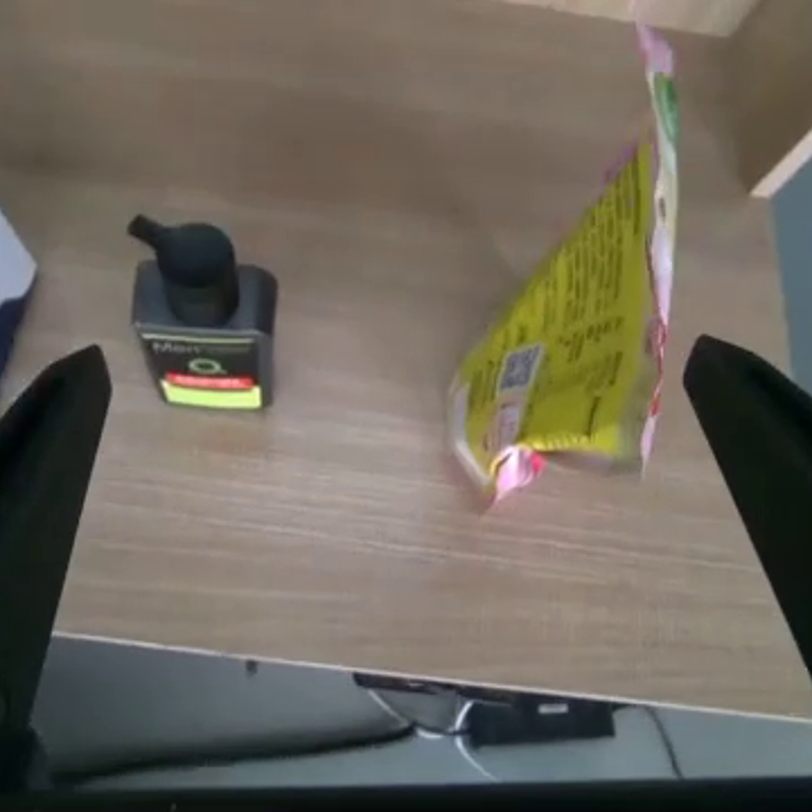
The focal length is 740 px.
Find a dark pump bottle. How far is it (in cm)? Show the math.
Position in the image: (206, 296)
Opposite edges: (134, 309), (274, 316)
Span in pixels = √((274 − 134)² + (316 − 309)²) = 140 px
Actual span ≈ 6.2 cm
Depth = focal length × actual span ÷ span in pixels = 740 × 6.2 ÷ 140 = 32.8 cm
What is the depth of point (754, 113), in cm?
52.2
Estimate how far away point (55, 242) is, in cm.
44.6
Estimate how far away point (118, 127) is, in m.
0.473
